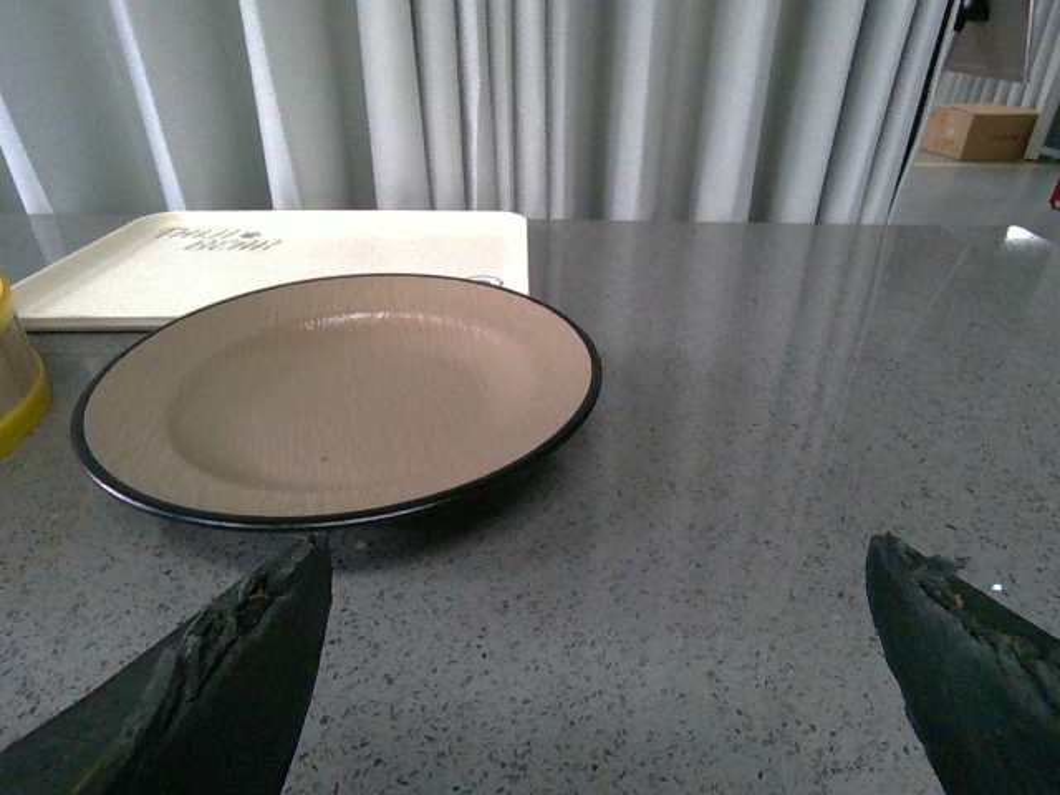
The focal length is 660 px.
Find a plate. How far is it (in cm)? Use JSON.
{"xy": [318, 404], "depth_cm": 32.2}
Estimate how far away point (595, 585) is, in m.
0.249
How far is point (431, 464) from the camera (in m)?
0.280
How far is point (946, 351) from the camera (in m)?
0.439
